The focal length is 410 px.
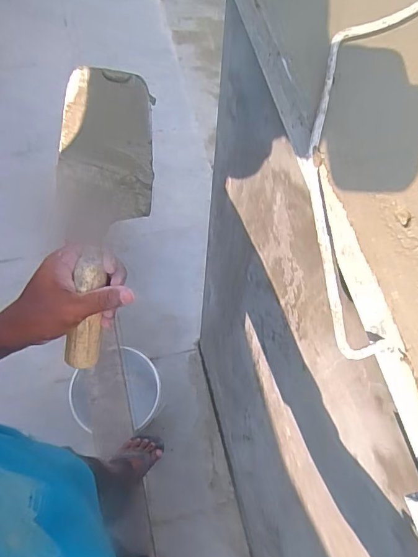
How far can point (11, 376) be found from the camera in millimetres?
1502

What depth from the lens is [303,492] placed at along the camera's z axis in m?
0.521

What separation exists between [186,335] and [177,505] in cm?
59.3

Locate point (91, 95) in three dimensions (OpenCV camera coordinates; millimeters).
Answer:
(-104, -162, 365)

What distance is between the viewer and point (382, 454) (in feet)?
0.914

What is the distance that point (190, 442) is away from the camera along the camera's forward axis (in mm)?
1530

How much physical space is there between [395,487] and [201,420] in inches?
53.12

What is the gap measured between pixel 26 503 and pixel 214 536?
127.6 cm

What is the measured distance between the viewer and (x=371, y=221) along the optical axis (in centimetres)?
21.3

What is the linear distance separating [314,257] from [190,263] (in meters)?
1.451

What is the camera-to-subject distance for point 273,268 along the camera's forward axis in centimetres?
43.9

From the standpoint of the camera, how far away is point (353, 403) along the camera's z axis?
31.0 centimetres

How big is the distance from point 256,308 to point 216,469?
3.690ft

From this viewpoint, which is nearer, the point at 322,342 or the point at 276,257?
the point at 322,342

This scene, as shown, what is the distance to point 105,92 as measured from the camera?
14.22 inches

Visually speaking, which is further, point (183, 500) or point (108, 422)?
point (183, 500)

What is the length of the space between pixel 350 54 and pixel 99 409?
119.1 centimetres

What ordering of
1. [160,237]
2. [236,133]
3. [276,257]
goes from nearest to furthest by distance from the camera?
[276,257], [236,133], [160,237]

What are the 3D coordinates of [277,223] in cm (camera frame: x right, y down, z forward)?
(6.5, -5.2, 39.4)

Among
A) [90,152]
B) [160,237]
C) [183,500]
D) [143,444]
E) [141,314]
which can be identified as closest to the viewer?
[90,152]

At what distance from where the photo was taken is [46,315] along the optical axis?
37.2 cm

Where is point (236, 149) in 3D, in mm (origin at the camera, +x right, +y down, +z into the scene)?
(33, -154, 493)

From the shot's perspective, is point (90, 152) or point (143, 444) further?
point (143, 444)
